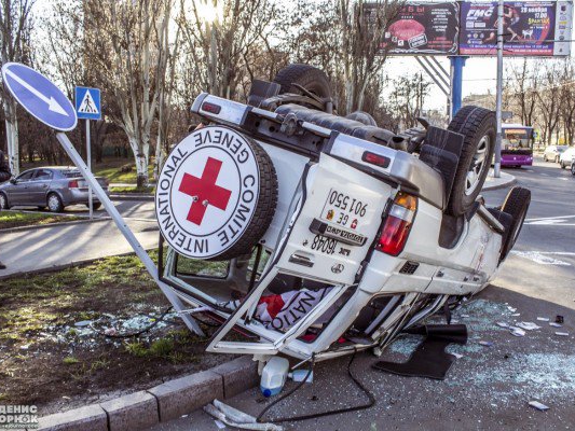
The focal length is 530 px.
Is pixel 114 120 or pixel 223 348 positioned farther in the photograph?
pixel 114 120

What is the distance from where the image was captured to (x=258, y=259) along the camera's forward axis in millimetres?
3416

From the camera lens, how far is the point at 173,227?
11.0ft

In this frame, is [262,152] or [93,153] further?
[93,153]

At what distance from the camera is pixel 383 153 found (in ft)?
9.95

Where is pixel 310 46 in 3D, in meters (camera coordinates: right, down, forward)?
(1.22, -9.09, 28.55)

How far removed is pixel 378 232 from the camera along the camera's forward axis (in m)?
3.13

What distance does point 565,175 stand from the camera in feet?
97.4

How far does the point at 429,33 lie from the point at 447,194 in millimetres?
32586

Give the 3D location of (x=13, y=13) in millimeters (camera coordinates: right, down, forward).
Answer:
(-11278, -8327, 21972)

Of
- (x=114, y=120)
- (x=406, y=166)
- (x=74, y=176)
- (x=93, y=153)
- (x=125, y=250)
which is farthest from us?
(x=93, y=153)

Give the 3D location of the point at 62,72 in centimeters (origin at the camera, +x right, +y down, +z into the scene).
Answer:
(-1464, -929, 3464)

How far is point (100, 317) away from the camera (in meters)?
4.70

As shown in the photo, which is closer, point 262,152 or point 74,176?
point 262,152

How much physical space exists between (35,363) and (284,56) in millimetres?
26857

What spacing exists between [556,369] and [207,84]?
15.7 meters

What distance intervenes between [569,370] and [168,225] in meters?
3.07

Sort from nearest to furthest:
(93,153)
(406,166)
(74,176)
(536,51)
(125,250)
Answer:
(406,166)
(125,250)
(74,176)
(536,51)
(93,153)

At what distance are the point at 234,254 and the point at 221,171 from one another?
50 centimetres

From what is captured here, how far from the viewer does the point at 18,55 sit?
2268 centimetres

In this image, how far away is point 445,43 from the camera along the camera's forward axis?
33328mm

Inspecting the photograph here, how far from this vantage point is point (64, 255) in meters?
7.67

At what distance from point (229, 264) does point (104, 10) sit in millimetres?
17953
